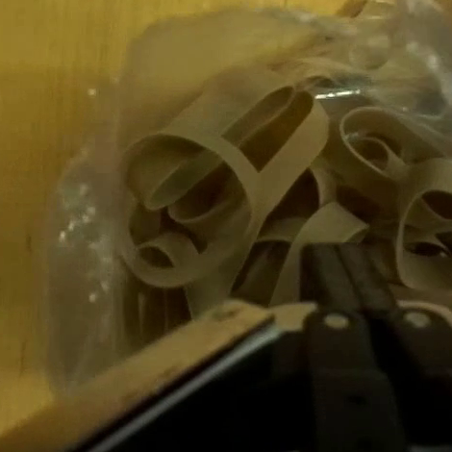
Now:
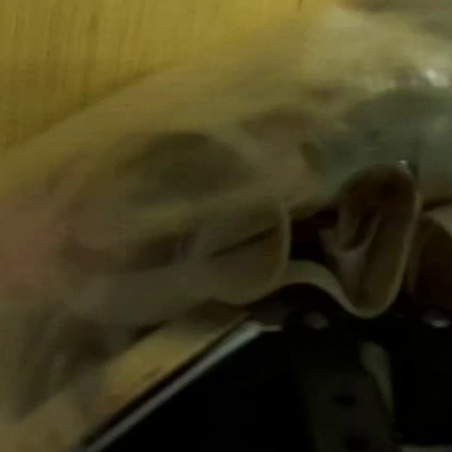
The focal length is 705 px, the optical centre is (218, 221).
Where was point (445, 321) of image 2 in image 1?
on the gripper
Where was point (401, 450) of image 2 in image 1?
on the gripper
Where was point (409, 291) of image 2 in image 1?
moved
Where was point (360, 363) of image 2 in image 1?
on the gripper
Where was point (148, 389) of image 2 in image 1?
on the gripper
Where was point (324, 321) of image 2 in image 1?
on the gripper
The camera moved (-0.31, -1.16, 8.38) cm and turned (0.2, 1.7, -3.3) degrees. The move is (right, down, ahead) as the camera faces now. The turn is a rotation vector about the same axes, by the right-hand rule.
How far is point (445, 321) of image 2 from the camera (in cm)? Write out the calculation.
Match in image 1: it moves with the camera, so can't triangulate
Depth: about 13.0 cm
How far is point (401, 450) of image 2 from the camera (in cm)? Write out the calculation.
Match in image 1: it moves with the camera, so can't triangulate
Depth: about 9.2 cm
